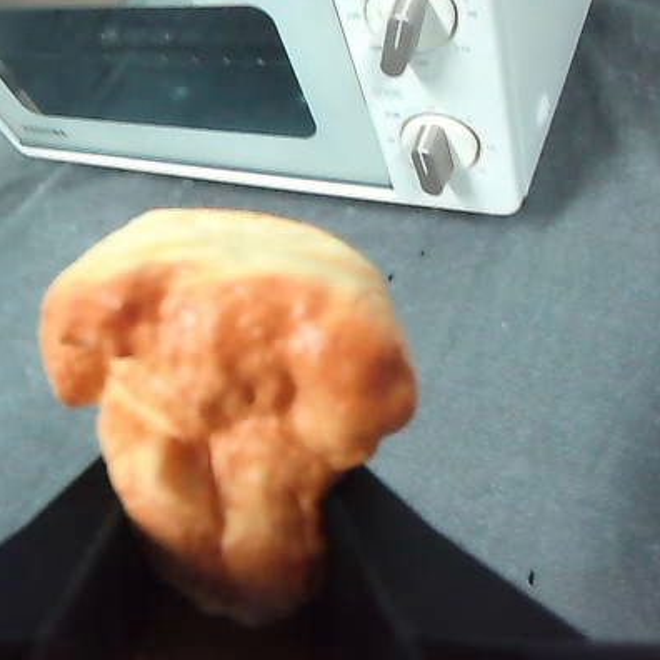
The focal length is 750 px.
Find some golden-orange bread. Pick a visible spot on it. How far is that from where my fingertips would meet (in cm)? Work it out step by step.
Where the fingertips would meet: at (227, 438), depth: about 12.3 cm
Golden-orange bread: at (234, 379), depth: about 8.3 cm
Ahead = object depth - fingertip depth = 8.3 - 12.3 = -4.0 cm
Right of the fingertips: about 0.0 cm
Down from the fingertips: about -1.6 cm
Total distance = sqrt(ahead^2 + right^2 + down^2) = sqrt((-4.0)^2 + 0.0^2 + (-1.6)^2) = 4.3 cm
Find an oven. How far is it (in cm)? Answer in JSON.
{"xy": [342, 45], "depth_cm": 32.9}
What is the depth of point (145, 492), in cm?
8.6
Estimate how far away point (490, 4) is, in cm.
27.9
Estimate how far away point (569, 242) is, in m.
0.38
